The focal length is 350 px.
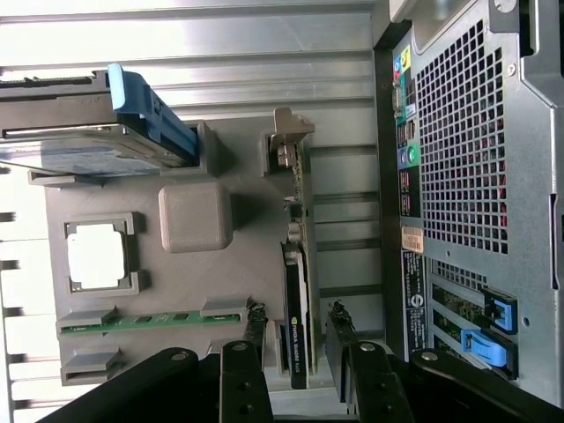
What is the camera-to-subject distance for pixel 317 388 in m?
0.296

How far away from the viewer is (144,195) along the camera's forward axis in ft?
0.925

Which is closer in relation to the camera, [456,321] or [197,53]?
[456,321]

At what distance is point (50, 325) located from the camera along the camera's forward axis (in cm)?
29.0

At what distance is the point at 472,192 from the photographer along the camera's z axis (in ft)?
0.592

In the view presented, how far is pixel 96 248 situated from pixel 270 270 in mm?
137

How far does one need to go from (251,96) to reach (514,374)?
252 mm

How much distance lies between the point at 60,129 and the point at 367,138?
22.6 cm

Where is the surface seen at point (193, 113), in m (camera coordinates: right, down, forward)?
(-0.073, -0.085, 0.288)

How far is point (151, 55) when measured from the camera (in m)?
0.286

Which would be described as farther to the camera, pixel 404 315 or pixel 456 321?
pixel 404 315

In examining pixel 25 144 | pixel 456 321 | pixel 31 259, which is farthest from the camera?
pixel 31 259

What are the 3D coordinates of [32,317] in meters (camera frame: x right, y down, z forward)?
(-0.210, 0.086, 0.290)

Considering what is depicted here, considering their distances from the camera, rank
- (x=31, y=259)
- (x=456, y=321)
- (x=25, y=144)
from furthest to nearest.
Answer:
(x=31, y=259)
(x=456, y=321)
(x=25, y=144)

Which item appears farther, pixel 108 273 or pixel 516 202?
pixel 108 273

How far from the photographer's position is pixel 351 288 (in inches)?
11.60

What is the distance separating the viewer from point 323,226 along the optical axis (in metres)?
0.293

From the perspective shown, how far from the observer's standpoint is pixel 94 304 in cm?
28.1

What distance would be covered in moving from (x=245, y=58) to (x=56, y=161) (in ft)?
0.554

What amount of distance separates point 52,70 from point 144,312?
8.45 inches

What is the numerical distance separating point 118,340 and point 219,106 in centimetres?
21.2

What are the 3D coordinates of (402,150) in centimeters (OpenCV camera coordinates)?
(9.3, -5.0, 26.6)

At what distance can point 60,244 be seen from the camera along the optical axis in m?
0.280
